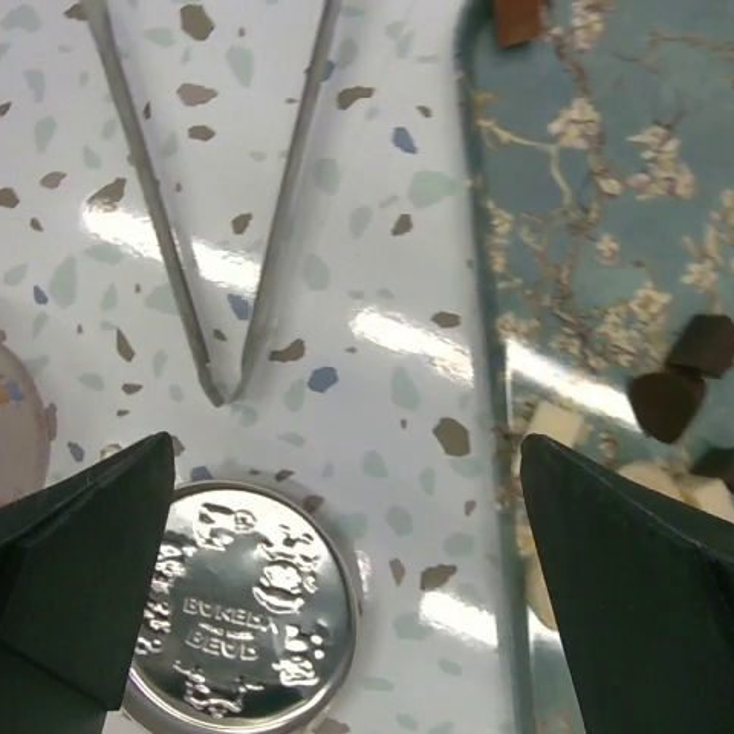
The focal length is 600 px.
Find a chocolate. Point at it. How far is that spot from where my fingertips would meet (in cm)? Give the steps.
Where the fingertips would meet: at (345, 448), depth ≈ 14.9 cm
Chocolate: at (711, 340), depth ≈ 26.0 cm
Forward = object depth − fingertip depth = 26.0 − 14.9 = 11.1 cm
Right of the fingertips ≈ 15.8 cm
Down from the fingertips ≈ -3.4 cm
Straight-line distance = √(forward² + right² + down²) = √(11.1² + 15.8² + (-3.4)²) = 19.6 cm
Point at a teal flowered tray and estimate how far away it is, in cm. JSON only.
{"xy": [650, 141], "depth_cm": 28.5}
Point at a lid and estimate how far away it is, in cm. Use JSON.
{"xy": [245, 643], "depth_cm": 30.7}
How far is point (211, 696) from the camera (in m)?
0.31
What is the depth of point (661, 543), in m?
0.08
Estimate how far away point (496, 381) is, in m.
0.29
